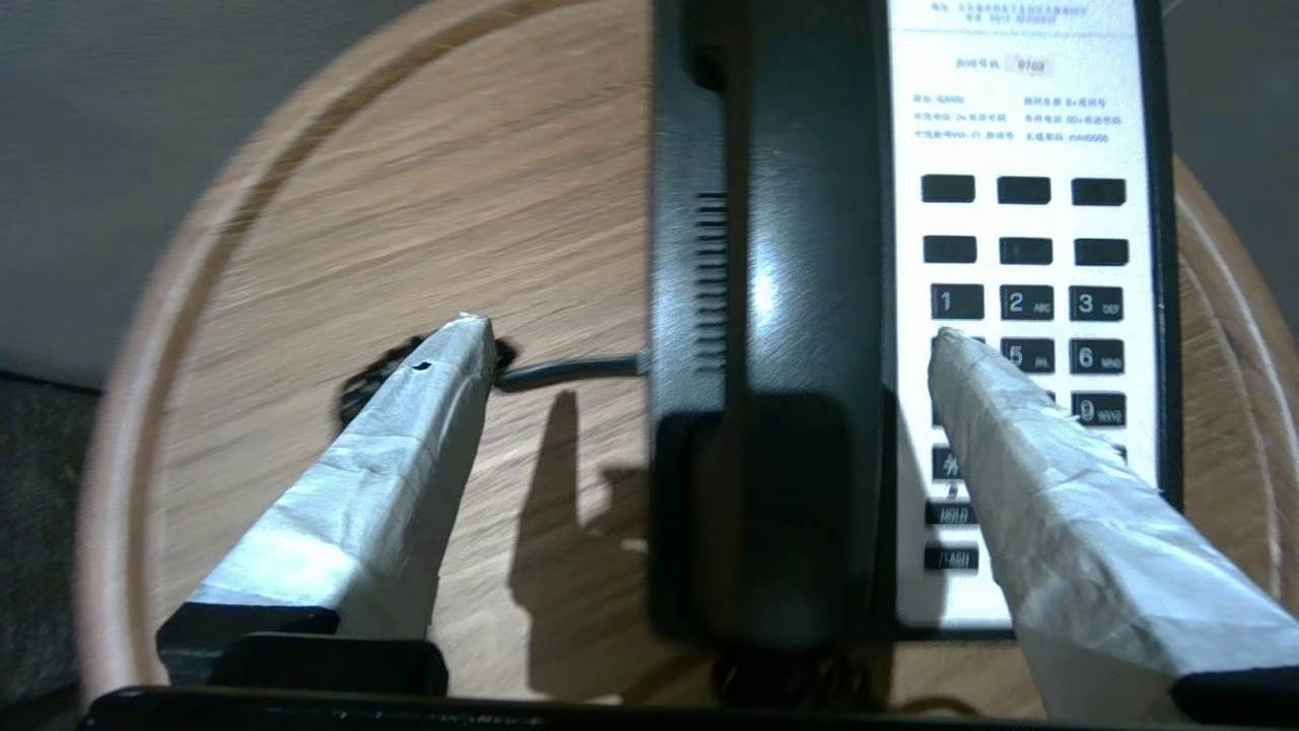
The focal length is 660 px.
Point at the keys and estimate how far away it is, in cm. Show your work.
Position in the image: (1024, 304)
Edge pixels: (1001, 303), (1052, 303)
Span in pixels = 1052 - 1001 = 51 px
True span ~ 1.5 cm
Depth = focal length * true span / span in pixels = 660 * 1.5 / 51 = 19.4 cm
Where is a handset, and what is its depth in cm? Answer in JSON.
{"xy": [801, 334], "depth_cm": 16.3}
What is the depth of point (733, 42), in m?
0.169
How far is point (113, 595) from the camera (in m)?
0.191
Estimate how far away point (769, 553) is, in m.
0.156
